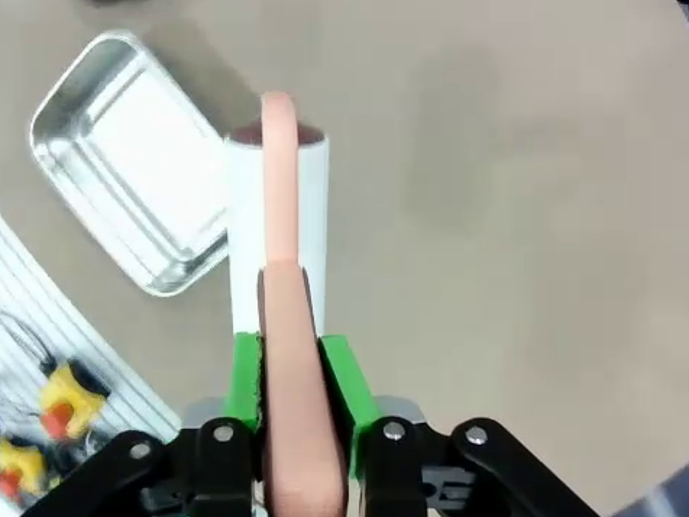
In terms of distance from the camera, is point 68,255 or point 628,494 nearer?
point 68,255

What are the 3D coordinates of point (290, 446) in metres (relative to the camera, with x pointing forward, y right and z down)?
(0.125, -0.013, 0.047)

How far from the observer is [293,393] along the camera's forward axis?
0.468ft

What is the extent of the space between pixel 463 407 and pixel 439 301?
111mm

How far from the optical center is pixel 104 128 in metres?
0.409

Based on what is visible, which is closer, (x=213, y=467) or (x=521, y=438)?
(x=213, y=467)

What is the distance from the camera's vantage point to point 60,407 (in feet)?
2.016

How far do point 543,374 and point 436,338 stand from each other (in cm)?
11.0

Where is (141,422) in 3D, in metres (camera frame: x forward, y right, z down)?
(0.700, -0.291, 0.241)

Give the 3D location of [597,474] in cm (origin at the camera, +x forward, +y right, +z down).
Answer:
(48.7, 27.3, 23.1)

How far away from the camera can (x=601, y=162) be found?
15.25 inches

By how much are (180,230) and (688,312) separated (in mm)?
472

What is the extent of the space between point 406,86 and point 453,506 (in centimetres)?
32.6

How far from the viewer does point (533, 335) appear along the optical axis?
440 mm

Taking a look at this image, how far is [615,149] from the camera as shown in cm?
38.3

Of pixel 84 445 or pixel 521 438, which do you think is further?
pixel 84 445

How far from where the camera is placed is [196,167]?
0.415 m

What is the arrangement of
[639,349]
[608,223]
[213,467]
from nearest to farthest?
[213,467]
[608,223]
[639,349]

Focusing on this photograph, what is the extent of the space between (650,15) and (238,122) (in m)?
0.351

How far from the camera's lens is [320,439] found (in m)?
0.127

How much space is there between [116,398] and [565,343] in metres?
0.593

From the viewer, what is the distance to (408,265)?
0.429 metres

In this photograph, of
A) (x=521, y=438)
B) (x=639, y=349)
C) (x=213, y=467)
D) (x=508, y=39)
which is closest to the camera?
(x=213, y=467)
